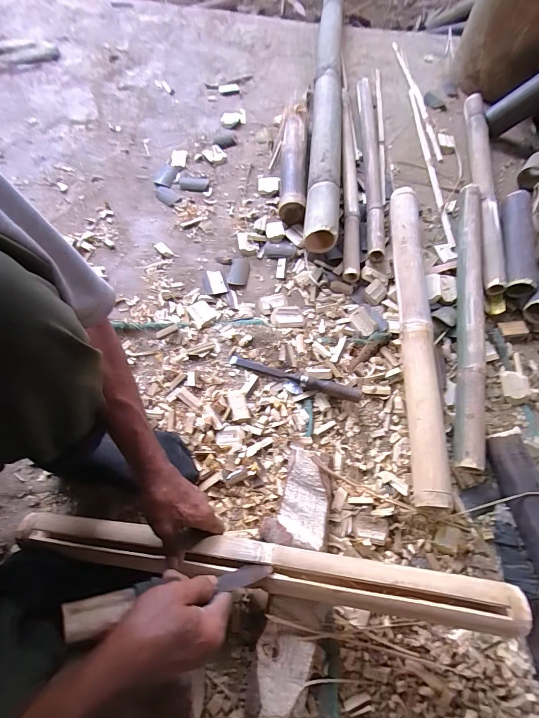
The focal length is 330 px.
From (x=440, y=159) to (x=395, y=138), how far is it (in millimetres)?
132

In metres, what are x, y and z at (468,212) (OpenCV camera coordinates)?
(0.439, -0.320, 0.772)

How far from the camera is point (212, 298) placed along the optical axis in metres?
0.686

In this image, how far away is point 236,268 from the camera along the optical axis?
72.4 centimetres

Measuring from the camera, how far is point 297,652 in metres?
0.405

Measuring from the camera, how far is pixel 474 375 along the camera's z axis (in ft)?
1.915

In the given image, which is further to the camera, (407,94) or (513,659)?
(407,94)

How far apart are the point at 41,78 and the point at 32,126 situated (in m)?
0.215

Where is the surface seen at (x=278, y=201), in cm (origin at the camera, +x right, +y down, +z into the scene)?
(1.8, -36.3, 80.3)

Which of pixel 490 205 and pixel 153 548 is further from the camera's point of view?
pixel 490 205

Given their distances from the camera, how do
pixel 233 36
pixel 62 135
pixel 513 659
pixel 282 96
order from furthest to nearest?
pixel 233 36 > pixel 282 96 > pixel 62 135 > pixel 513 659

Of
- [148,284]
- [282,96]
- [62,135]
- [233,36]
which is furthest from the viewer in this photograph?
[233,36]

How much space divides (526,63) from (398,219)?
649 millimetres

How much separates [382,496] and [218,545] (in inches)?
10.46

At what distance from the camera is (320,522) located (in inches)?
18.66

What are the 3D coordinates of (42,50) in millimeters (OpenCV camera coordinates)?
(-658, -885, 996)

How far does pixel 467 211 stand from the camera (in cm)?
77.7

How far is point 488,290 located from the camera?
69.5cm

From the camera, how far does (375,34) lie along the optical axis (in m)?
1.215

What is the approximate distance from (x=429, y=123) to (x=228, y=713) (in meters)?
1.306

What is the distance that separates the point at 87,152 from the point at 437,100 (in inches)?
37.44

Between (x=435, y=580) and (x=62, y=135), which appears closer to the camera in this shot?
(x=435, y=580)

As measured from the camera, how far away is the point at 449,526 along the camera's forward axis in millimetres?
522
